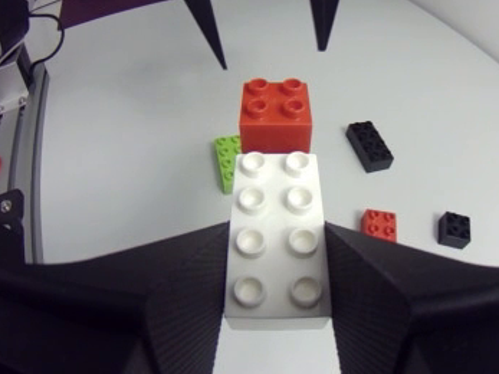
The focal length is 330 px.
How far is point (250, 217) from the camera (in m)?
0.113
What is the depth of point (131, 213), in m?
0.300
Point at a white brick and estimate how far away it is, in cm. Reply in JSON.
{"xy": [285, 240], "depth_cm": 10.6}
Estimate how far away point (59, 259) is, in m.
0.251
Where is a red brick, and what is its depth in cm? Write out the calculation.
Position in the image: (276, 117)
Endpoints: (240, 115), (311, 115)
Span in the image = 311 - 240 = 71 px
Real span ≈ 3.3 cm
Distance from the camera = focal length × real span / span in the image = 330 × 3.3 / 71 = 15.3 cm
